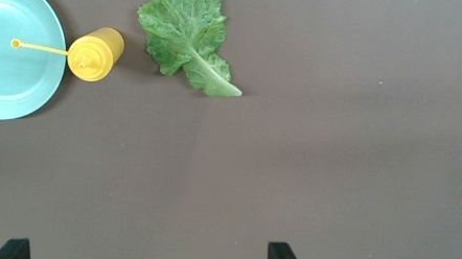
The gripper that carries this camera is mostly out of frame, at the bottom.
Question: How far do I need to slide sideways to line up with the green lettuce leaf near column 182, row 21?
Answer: 0.019 m to the right

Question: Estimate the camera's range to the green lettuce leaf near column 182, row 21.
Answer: around 0.537 m

